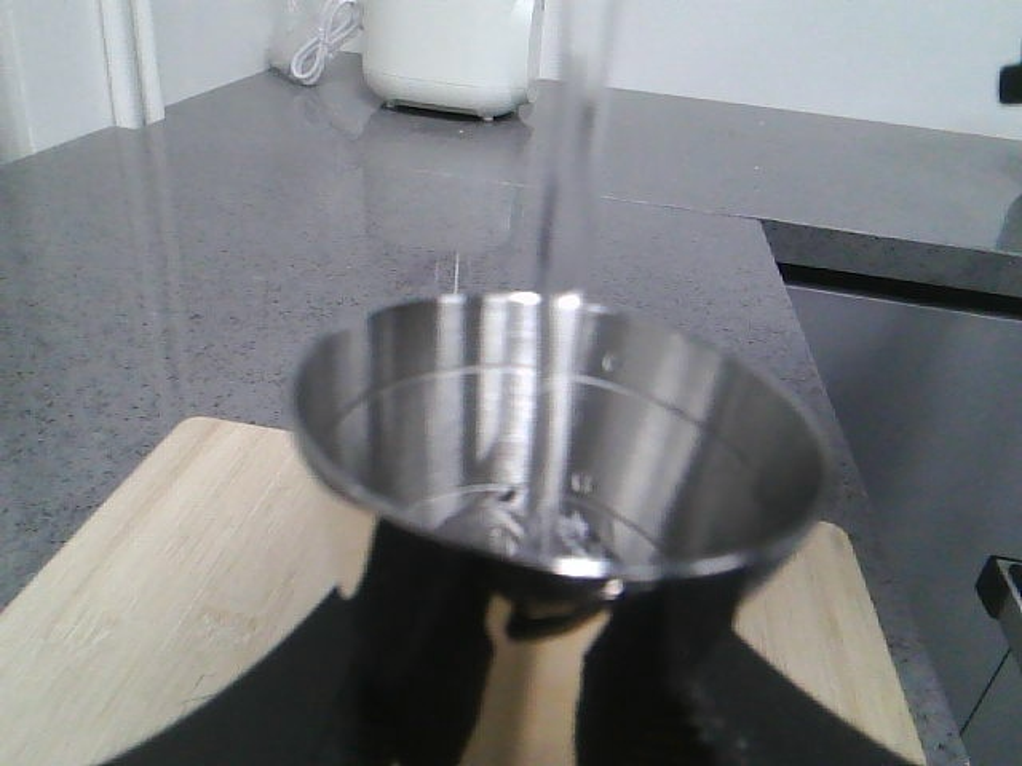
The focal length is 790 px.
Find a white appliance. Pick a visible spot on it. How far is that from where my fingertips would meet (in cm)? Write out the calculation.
Where the fingertips would meet: pixel (509, 574), depth ≈ 11.6 cm
White appliance: pixel (435, 55), depth ≈ 89.4 cm
Forward = object depth - fingertip depth = 89.4 - 11.6 = 77.8 cm
Right of the fingertips ≈ -8.6 cm
Down from the fingertips ≈ -36.8 cm
Total distance = sqrt(forward^2 + right^2 + down^2) = sqrt(77.8^2 + (-8.6)^2 + (-36.8)^2) = 86.5 cm
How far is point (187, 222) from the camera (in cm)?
57.5
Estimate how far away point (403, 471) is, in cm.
9.1
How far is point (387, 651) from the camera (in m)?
0.08
